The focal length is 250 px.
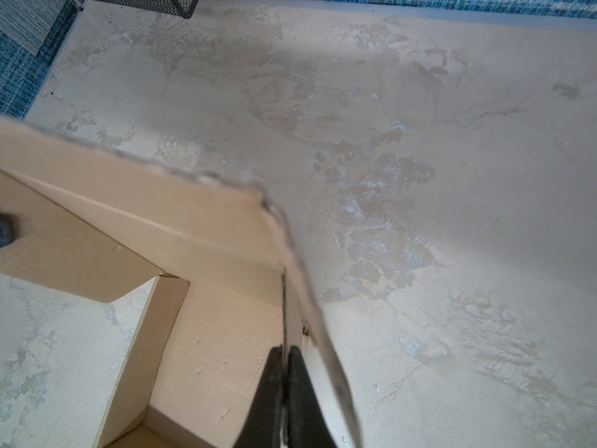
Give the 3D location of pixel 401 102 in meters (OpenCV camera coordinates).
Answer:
(0.118, -0.131, 0.297)

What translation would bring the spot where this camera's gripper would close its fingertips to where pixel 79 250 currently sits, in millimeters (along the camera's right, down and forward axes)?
(-130, -34, 55)

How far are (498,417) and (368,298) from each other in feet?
0.437

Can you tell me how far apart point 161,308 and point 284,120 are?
24.3 cm

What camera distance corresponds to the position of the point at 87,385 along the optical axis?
0.945ft

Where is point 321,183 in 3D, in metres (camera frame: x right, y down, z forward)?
(0.026, -0.044, 0.292)

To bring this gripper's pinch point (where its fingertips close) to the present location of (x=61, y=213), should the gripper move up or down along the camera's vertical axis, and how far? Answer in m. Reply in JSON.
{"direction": "up", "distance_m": 0.055}

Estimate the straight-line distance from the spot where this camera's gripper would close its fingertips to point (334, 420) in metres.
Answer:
0.195

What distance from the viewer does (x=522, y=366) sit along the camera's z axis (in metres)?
0.229

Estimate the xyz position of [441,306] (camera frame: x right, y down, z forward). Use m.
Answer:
(0.135, 0.073, 0.247)

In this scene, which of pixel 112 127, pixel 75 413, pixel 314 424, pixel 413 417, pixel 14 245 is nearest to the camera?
pixel 314 424

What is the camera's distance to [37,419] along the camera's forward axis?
0.950 ft

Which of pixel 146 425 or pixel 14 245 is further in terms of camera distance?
pixel 146 425

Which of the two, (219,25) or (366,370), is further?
(219,25)

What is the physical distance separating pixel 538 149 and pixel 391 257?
17.5cm

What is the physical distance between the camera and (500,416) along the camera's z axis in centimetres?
22.4

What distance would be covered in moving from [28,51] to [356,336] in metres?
0.727

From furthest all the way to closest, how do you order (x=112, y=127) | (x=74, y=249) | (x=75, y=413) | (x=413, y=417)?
(x=112, y=127) → (x=75, y=413) → (x=413, y=417) → (x=74, y=249)

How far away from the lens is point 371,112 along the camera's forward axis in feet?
0.984

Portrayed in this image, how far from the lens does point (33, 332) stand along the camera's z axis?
0.315 metres

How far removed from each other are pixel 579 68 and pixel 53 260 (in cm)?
48.1

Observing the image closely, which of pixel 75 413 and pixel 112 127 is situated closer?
pixel 75 413

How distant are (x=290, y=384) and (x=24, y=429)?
17.21 inches

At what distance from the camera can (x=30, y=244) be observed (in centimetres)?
12.8

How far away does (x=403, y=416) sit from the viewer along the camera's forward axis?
0.234 metres

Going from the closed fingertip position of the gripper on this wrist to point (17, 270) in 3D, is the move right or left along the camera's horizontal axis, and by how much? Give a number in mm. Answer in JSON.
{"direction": "left", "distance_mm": 146}

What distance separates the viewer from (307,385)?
2.92 inches
